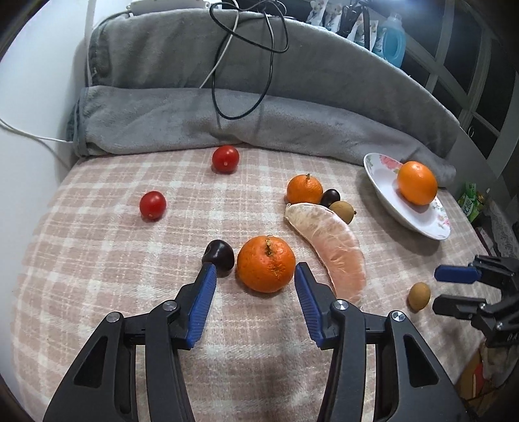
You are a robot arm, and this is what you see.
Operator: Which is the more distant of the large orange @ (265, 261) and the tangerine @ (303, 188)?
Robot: The tangerine is farther.
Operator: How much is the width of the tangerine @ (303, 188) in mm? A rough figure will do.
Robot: Close to 36 mm.
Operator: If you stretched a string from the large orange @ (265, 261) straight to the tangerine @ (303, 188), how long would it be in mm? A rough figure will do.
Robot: ~91 mm
